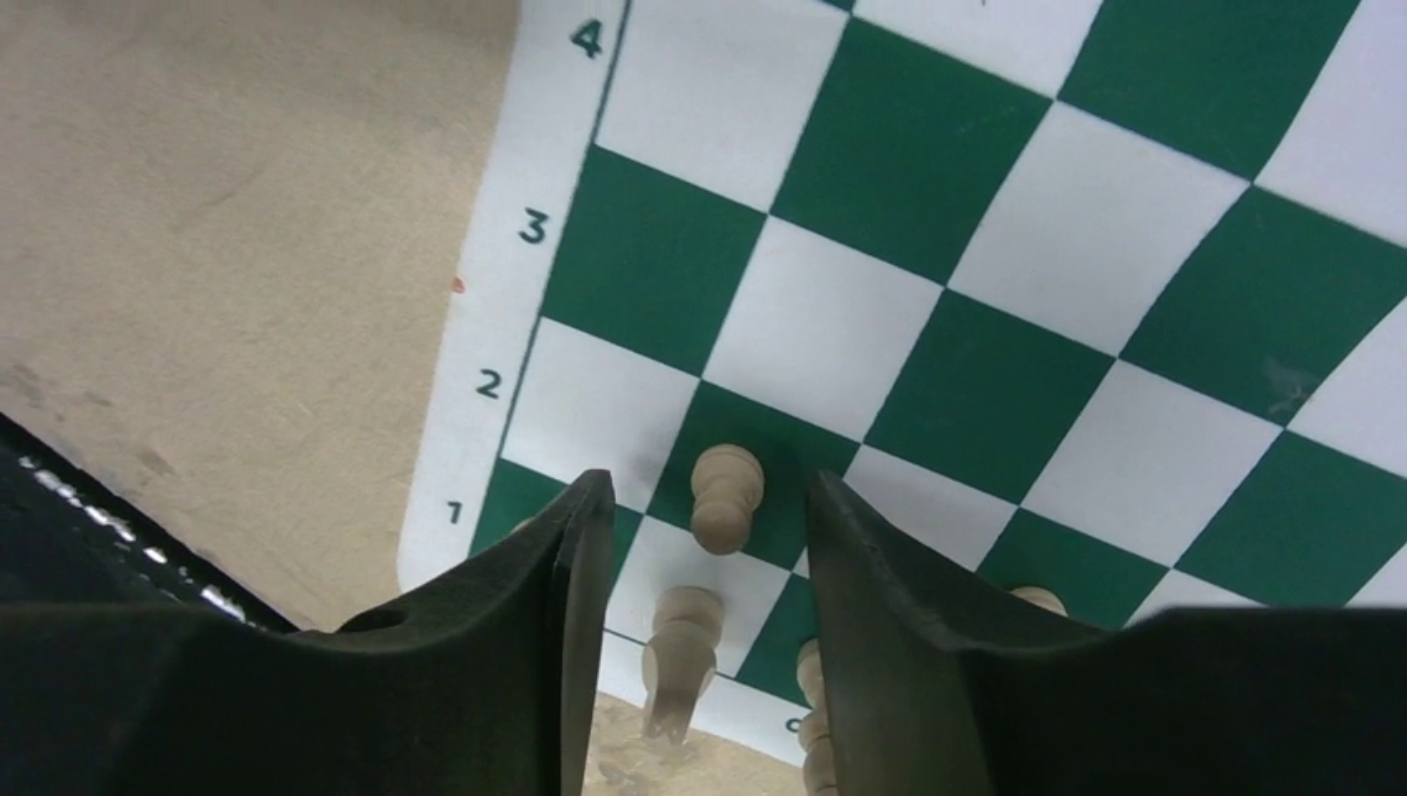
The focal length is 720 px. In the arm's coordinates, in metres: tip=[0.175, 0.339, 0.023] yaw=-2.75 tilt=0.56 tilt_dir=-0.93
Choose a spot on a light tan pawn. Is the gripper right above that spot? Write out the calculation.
Light tan pawn: at (725, 481)
Spot straight below the gripper: (710, 478)
Offset right in the image ~ 0.003 m
Offset up in the image ~ -0.001 m
Image right, in the arm's axes = (cos(yaw), sin(yaw)) = (cos(-2.75), sin(-2.75)) = (-0.924, -0.382)
Image up, in the arm's axes = (-sin(yaw), cos(yaw)) = (0.382, -0.924)
Move = offset right * image right + offset up * image up = 0.003 * (-0.924, -0.382) + (-0.001) * (0.382, -0.924) = (-0.003, 0.000) m
Target = tip + move = (0.175, 0.339) + (-0.003, 0.000) = (0.172, 0.339) m
Distance to move = sqrt((-0.003)**2 + 0.000**2) = 0.003 m
Lined up (within 0.02 m)? 0.003 < 0.02, so yes
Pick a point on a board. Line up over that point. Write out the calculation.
Board: at (964, 249)
Spot straight below the gripper: (710, 478)
Offset right in the image ~ 0.047 m
Offset up in the image ~ 0.048 m
Image right, in the arm's axes = (cos(yaw), sin(yaw)) = (cos(-2.75), sin(-2.75)) = (-0.924, -0.382)
Image up, in the arm's axes = (-sin(yaw), cos(yaw)) = (0.382, -0.924)
Move = offset right * image right + offset up * image up = 0.047 * (-0.924, -0.382) + 0.048 * (0.382, -0.924) = (-0.025, -0.062) m
Target = tip + move = (0.175, 0.339) + (-0.025, -0.062) = (0.150, 0.277) m
Distance to move = sqrt((-0.025)**2 + (-0.062)**2) = 0.067 m
Lined up already (within 0.02 m)? 0.067 >= 0.02, so no
